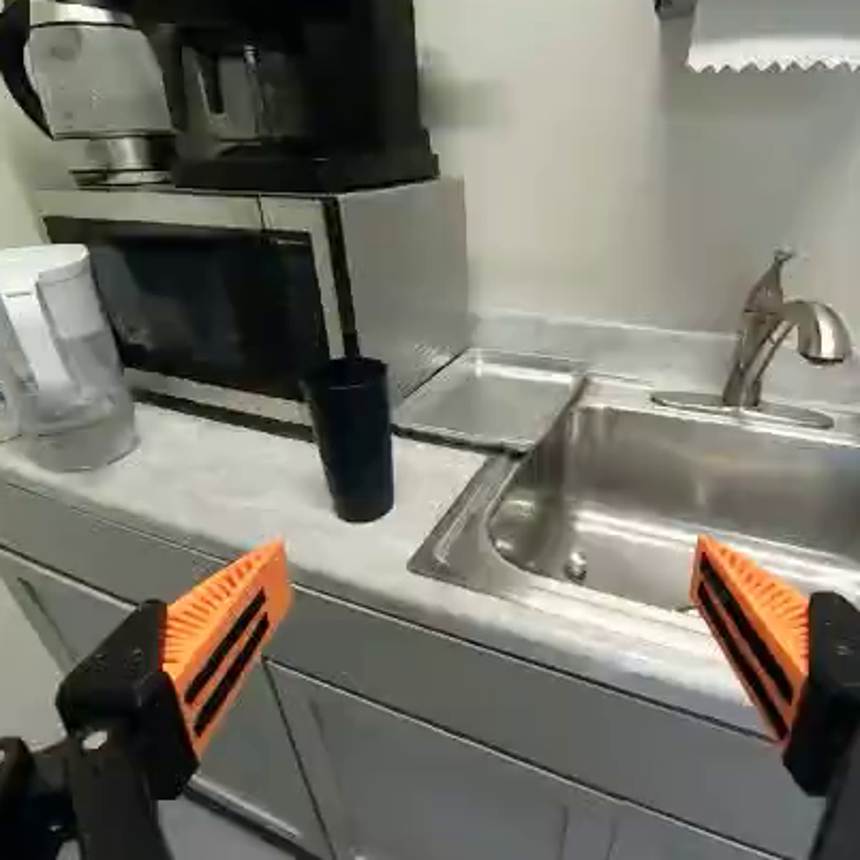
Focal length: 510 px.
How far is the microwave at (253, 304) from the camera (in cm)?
67.7
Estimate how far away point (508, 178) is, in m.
0.868
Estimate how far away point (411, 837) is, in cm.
77.5
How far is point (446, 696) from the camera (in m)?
0.539
